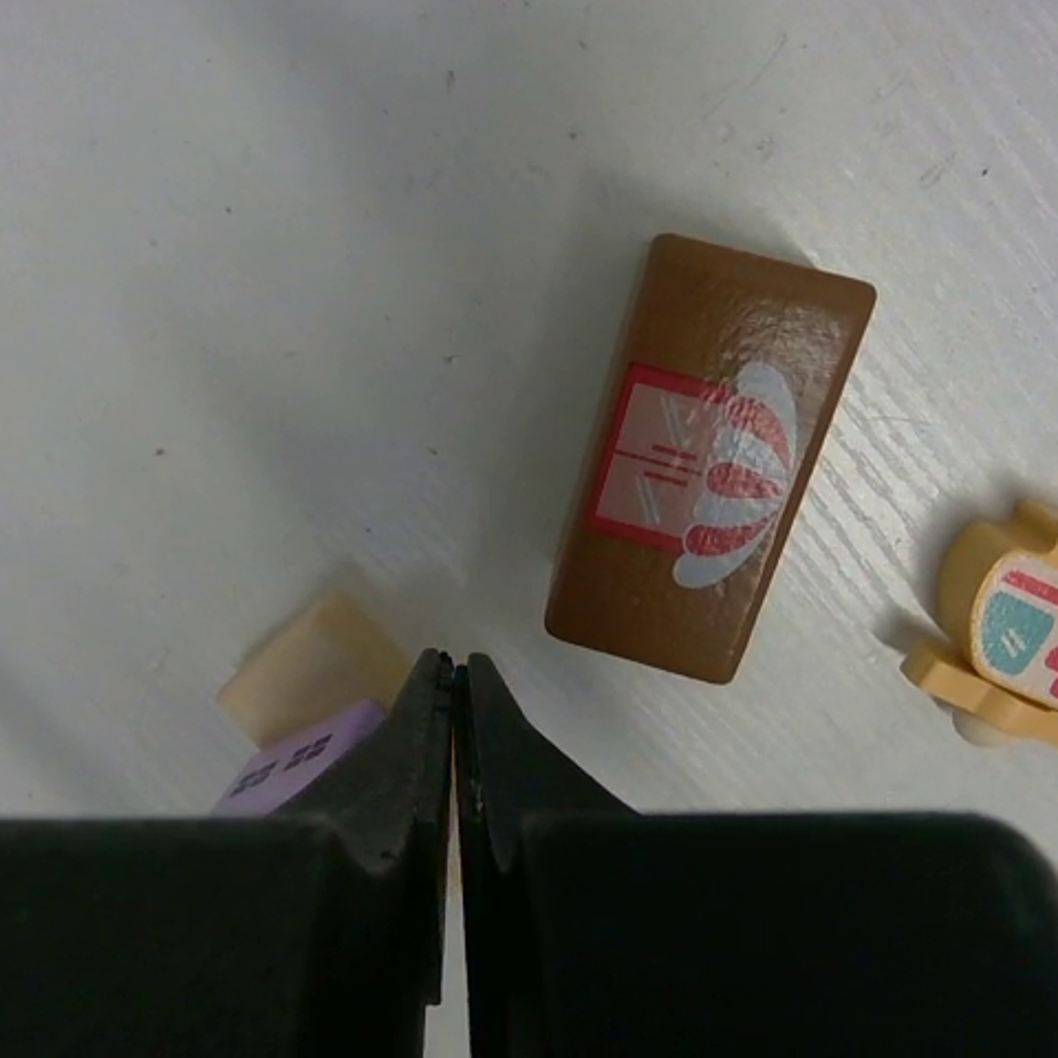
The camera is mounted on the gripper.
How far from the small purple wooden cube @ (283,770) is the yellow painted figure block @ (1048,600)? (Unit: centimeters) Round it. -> 12 centimeters
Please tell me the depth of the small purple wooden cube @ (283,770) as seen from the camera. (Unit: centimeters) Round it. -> 15 centimeters
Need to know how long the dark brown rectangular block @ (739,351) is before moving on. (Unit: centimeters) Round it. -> 6 centimeters
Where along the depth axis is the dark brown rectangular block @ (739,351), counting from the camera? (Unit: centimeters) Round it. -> 11 centimeters
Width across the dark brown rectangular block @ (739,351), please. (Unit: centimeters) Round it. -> 3 centimeters
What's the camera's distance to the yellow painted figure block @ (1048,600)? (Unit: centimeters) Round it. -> 13 centimeters
